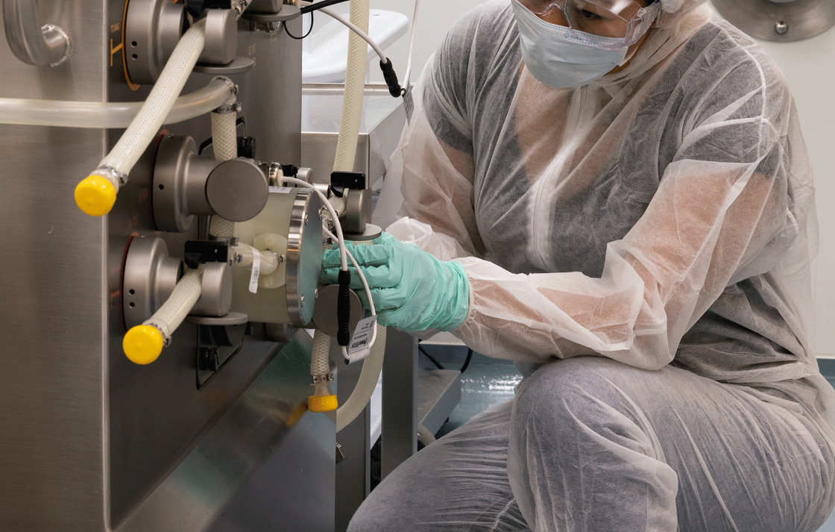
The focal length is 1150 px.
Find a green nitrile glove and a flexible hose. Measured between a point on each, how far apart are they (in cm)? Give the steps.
Green nitrile glove: at (405, 285), depth ~ 149.7 cm
Flexible hose: at (140, 127), depth ~ 105.5 cm
Offset across the image ~ 28.3 cm
Depth offset = 149.7 - 105.5 = 44.2 cm
Distance = sqrt(offset across the image**2 + depth offset**2) = sqrt(28.3**2 + 44.2**2) = 52.5 cm
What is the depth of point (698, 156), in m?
1.627
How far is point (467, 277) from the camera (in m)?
1.637
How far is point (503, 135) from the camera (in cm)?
188.3
